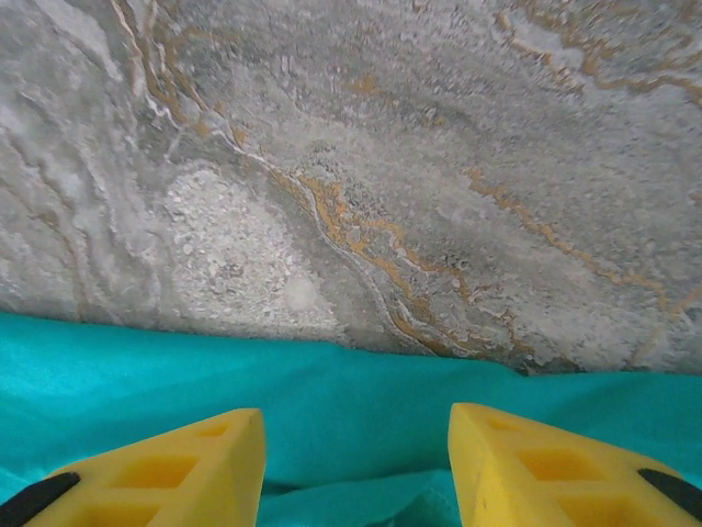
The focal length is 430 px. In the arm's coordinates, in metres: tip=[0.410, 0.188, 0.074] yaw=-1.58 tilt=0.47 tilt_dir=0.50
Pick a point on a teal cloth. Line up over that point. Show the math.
Teal cloth: pixel (357, 419)
Where the gripper would land: (391, 367)
Gap right in the picture ~ -0.011 m
Gap up in the picture ~ -0.016 m
Picture right, in the arm's axes = (cos(yaw), sin(yaw)) = (cos(-1.58), sin(-1.58)) = (-0.009, -1.000)
Picture up, in the arm's axes = (-sin(yaw), cos(yaw)) = (1.000, -0.009)
Move = gap right * picture right + gap up * picture up = -0.011 * (-0.009, -1.000) + (-0.016) * (1.000, -0.009) = (-0.016, 0.011) m
Goal = tip + move = (0.410, 0.188) + (-0.016, 0.011) = (0.394, 0.199) m
Distance to move = sqrt((-0.016)**2 + 0.011**2) = 0.019 m
Already lined up (within 0.02 m)? 0.019 < 0.02, so yes
